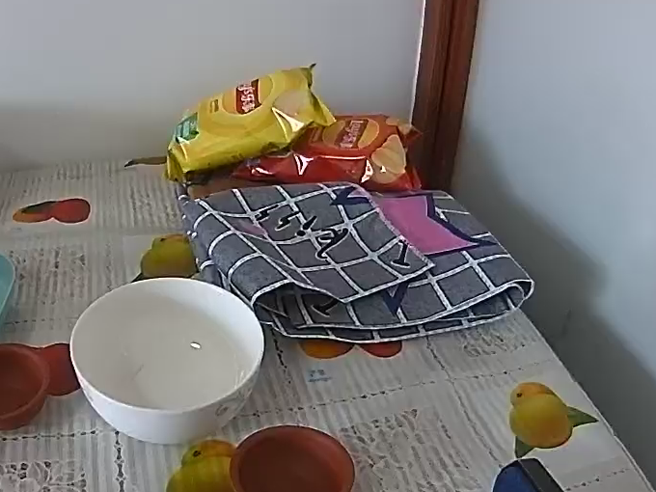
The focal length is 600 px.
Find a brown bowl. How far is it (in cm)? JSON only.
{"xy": [289, 476], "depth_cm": 33.7}
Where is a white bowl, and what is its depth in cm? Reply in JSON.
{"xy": [167, 354], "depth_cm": 40.9}
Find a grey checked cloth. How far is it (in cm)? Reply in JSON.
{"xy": [343, 262], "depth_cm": 49.5}
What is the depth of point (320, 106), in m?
0.57
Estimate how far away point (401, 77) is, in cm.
75.8
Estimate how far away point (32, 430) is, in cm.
37.8
